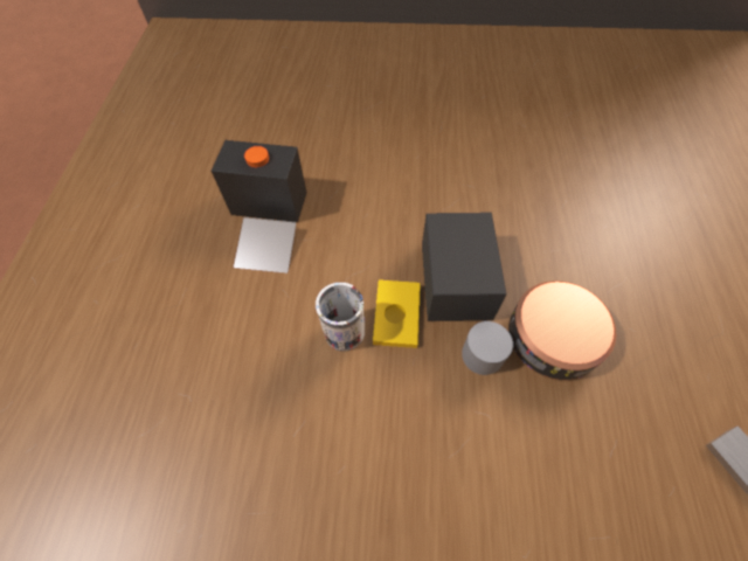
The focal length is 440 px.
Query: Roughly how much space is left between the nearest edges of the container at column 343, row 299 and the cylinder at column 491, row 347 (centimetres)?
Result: approximately 9.1 cm
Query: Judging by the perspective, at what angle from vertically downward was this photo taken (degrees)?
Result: approximately 31°
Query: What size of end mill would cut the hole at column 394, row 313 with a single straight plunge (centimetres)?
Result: approximately 2.0 cm
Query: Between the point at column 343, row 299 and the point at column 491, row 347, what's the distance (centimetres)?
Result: approximately 13.4 cm
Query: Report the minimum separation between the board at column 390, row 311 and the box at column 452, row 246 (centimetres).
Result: approximately 0.5 cm
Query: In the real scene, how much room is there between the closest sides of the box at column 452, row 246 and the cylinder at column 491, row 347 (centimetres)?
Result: approximately 1.5 cm
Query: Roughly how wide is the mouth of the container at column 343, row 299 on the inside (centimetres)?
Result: approximately 3.5 cm
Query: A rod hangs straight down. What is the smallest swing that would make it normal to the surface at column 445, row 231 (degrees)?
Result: approximately 0°
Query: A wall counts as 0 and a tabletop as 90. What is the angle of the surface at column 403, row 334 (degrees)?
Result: approximately 90°
